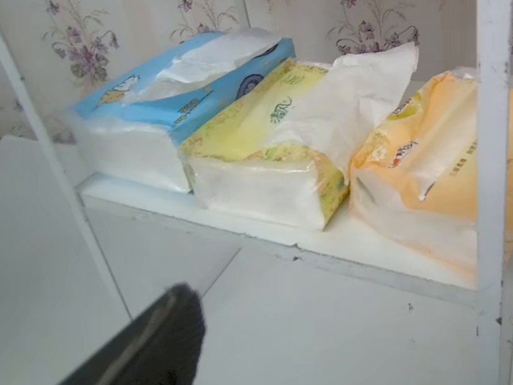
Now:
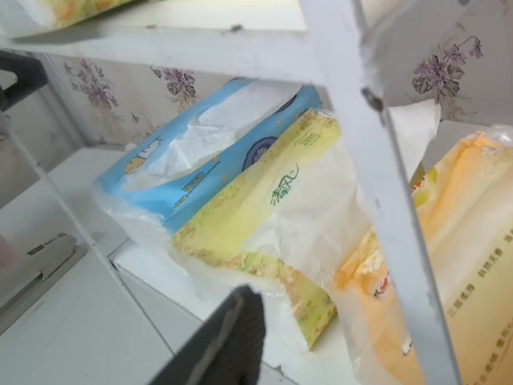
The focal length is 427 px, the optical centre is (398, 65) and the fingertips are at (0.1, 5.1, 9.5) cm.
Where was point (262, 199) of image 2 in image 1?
[261, 119]
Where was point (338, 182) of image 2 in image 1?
[339, 101]
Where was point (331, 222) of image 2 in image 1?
[343, 123]
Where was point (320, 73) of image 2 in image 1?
out of view
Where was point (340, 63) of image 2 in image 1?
out of view
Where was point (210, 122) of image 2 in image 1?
[195, 58]
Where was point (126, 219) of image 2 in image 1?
[123, 134]
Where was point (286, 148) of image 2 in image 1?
[274, 85]
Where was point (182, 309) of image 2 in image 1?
[177, 222]
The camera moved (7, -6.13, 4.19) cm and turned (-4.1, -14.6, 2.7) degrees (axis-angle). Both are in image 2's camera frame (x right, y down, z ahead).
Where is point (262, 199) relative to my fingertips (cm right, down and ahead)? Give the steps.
In image 1: (261, 119)
Lens distortion: small
With the camera's turn undone = (261, 119) rotated by (4.1, 14.6, -2.7) degrees = (377, 90)
Disparity in x = 377 − 262 = 115 px
Pixels from centre = 377 − 398 = -21 px
Depth = (focal length × move right − pixels from centre × move ahead) / disparity = (427 × 7 − (-21) × 4.19) / 115 = (2989 − (-87.99)) / 115 = 3076.99 / 115 = 26.8 cm
Right of the camera ≈ -8.6 cm
Down from the camera ≈ 7.8 cm
Offset = (right, down, depth) − fingertips = (-8.6, 7.8, 26.8) − (0.1, 5.1, 9.5) = (-8.7, 2.7, 17.3) cm
Is that point where the fingertips would close? no
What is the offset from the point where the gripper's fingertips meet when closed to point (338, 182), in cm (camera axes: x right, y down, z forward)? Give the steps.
In image 1: (339, 101)
Lens distortion: small
With the camera's turn undone = (339, 101) rotated by (4.1, 14.6, -2.7) degrees = (449, 70)
Disparity in y = 70 − 182 = -112 px
Pixels from centre = 70 − 65 = 5 px
Depth = (focal length × move down − pixels from centre × move ahead) / disparity = (427 × (-6.13) − 5 × 4.19) / (-112) = (-2617.51 − 20.95) / (-112) = -2638.46 / (-112) = 23.6 cm
Right of the camera ≈ -3.3 cm
Down from the camera ≈ 6.1 cm
Offset = (right, down, depth) − fingertips = (-3.3, 6.1, 23.6) − (0.1, 5.1, 9.5) = (-3.4, 1.0, 14.1) cm
Is that point where the fingertips would close? no
